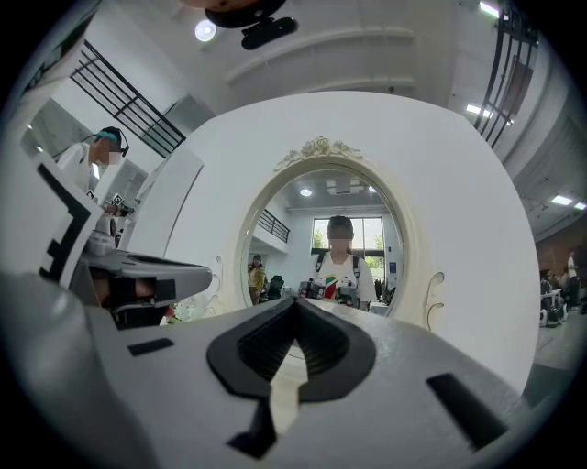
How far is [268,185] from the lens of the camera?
1.519 ft

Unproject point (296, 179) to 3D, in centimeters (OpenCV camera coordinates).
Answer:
(0.6, -18.7, 47.9)

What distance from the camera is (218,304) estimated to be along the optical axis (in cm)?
36.6

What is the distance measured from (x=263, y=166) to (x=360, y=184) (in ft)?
1.260

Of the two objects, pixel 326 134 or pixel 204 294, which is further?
pixel 326 134

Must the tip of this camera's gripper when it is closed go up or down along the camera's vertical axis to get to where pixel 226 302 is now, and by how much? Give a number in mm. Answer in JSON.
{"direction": "down", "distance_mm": 158}

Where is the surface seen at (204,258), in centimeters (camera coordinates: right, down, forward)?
(-34.8, 10.4, 47.4)

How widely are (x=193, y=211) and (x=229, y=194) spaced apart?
320 mm

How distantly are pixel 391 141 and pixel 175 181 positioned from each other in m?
1.240

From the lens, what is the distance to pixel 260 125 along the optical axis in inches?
29.77

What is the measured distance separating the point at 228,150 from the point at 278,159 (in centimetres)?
51.7

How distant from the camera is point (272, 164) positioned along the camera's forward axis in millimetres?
513

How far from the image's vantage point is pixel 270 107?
86.5cm

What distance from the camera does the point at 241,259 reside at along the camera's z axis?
0.415 metres

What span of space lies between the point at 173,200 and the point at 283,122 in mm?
877

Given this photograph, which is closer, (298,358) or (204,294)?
(298,358)

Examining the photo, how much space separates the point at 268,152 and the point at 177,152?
2.597 feet

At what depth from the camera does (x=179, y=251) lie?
608mm

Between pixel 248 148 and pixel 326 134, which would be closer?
pixel 326 134

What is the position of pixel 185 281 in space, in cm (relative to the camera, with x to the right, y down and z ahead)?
(-10.1, 4.6, 10.4)

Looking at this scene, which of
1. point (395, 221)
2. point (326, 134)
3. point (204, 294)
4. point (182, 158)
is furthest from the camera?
point (182, 158)

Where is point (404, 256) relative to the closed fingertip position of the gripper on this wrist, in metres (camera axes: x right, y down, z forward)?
(0.246, 0.002, 0.149)

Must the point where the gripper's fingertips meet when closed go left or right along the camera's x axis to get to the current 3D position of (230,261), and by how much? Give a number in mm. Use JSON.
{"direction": "left", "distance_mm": 190}

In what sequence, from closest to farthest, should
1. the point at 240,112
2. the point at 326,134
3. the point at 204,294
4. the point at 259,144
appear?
the point at 204,294
the point at 326,134
the point at 259,144
the point at 240,112

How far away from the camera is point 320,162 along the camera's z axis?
17.09 inches

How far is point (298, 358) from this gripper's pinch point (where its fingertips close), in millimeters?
282

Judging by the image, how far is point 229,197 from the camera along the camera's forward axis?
54.5 centimetres
